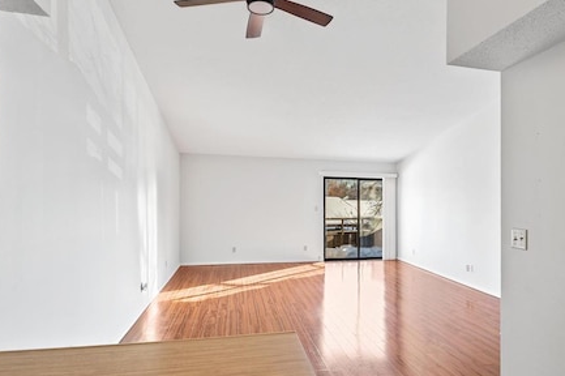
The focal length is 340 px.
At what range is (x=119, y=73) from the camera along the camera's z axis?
3.34m

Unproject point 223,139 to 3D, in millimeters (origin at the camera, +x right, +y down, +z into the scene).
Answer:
(-1037, -890, 6637)

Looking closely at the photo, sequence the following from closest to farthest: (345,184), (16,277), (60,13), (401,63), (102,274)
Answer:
(16,277) < (60,13) < (102,274) < (401,63) < (345,184)

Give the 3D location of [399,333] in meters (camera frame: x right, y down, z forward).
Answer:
(1.18, 1.45, 3.24)

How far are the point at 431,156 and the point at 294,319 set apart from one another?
4.30 meters

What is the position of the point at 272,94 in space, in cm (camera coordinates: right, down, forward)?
(-10, -122, 467)

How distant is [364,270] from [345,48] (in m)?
4.39

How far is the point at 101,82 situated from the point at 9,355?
2.22 m

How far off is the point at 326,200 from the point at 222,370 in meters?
7.00

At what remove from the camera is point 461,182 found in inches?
211

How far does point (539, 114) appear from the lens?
156 centimetres

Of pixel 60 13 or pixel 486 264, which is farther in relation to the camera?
pixel 486 264

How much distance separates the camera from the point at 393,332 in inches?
129

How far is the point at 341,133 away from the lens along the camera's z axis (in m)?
6.05

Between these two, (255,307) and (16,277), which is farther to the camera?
(255,307)

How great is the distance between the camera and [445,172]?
583 centimetres

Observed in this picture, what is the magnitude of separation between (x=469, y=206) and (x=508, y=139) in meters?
3.86

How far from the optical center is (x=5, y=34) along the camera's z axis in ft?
5.44

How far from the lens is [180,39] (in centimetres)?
354

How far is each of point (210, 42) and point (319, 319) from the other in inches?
121

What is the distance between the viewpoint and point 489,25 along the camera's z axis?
1.47 m

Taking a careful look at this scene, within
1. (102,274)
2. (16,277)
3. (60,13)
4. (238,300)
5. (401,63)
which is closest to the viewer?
(16,277)

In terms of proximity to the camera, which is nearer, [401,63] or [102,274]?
[102,274]
